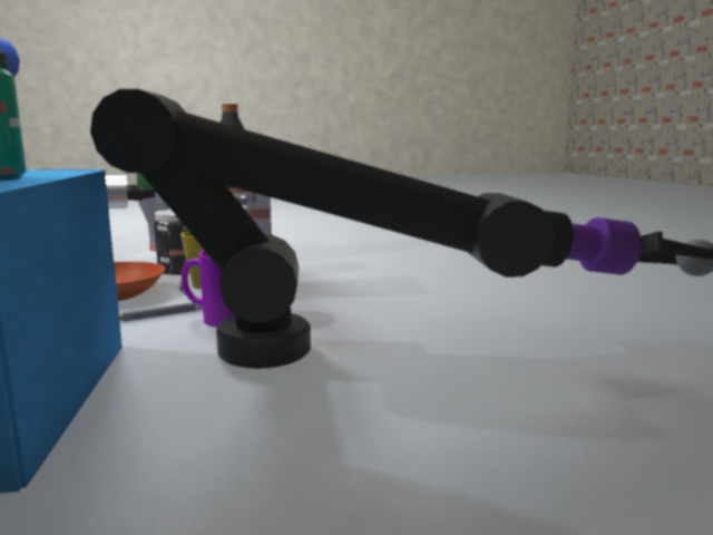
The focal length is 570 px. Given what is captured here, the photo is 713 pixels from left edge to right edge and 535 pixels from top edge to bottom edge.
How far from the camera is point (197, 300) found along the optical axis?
0.809 m

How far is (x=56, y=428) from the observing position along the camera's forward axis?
1.585ft

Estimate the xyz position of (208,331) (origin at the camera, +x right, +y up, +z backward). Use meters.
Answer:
(-0.196, -0.085, -0.758)

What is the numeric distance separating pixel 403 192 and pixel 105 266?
0.343 m

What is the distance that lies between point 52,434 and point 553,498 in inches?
15.74

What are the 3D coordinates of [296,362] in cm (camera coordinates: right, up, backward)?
(-6.8, -10.9, -65.4)

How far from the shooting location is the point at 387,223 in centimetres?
62.9

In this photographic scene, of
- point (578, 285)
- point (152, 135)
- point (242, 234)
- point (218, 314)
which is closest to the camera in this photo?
point (152, 135)

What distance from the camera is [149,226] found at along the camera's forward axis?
3.650 feet

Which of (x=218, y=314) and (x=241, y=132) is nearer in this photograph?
(x=241, y=132)

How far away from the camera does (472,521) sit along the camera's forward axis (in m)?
0.386

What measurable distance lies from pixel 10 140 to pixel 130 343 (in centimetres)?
30.1

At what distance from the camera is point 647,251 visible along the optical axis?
2.119 feet

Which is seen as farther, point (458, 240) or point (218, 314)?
point (218, 314)

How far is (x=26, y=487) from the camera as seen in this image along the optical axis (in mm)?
423

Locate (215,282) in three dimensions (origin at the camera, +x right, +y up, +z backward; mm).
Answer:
(-187, -20, -759)

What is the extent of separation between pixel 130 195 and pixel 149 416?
618 millimetres

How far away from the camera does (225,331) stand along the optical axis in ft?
2.143

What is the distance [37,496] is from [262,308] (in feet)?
0.911

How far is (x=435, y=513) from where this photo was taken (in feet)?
1.294

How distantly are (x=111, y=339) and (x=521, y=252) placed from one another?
0.472 metres

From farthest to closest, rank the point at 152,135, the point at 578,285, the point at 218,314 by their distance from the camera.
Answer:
the point at 578,285, the point at 218,314, the point at 152,135
